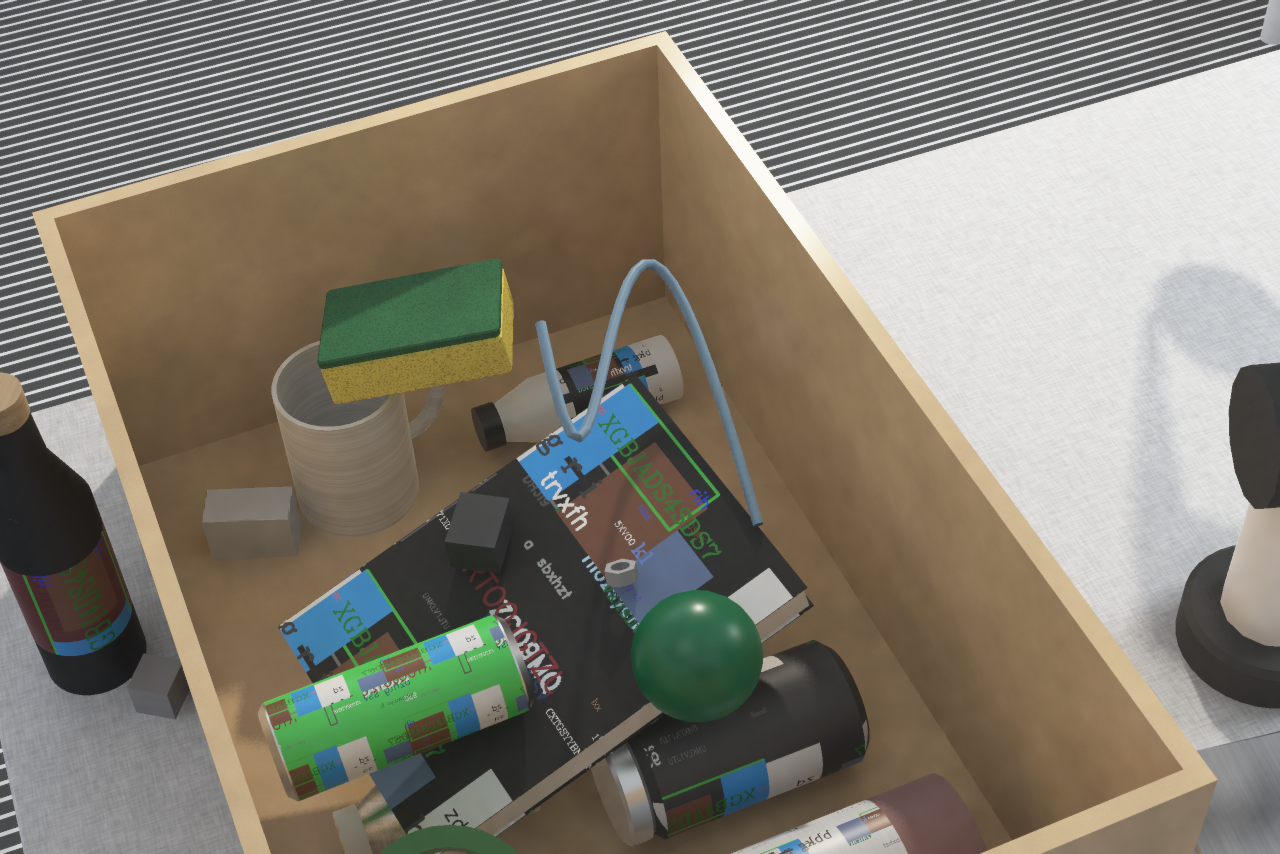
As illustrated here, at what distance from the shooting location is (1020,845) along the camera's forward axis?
84.3cm

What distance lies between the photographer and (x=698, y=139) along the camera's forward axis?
121.3cm

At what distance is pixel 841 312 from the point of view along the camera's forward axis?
1079 millimetres

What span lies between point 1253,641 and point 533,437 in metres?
0.460

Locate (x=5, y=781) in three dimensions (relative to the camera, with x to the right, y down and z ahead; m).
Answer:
(-0.594, 0.332, 1.852)

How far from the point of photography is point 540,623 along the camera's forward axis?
41.90 inches

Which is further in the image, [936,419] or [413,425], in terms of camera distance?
[413,425]

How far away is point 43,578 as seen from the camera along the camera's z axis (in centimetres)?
109.7

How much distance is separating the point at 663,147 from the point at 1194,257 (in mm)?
402

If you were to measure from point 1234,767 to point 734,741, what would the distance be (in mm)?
287

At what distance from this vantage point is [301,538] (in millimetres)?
1253

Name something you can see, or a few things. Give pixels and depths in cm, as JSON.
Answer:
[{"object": "bottle", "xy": [61, 560], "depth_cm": 109.1}]

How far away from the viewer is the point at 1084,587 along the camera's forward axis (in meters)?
1.210

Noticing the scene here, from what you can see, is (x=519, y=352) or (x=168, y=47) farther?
(x=168, y=47)

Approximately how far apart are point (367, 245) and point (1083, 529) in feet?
1.590

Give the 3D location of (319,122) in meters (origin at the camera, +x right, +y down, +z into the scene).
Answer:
(-0.405, -0.385, 2.498)

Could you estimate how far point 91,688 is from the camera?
46.27 inches

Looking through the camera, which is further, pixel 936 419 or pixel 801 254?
pixel 801 254
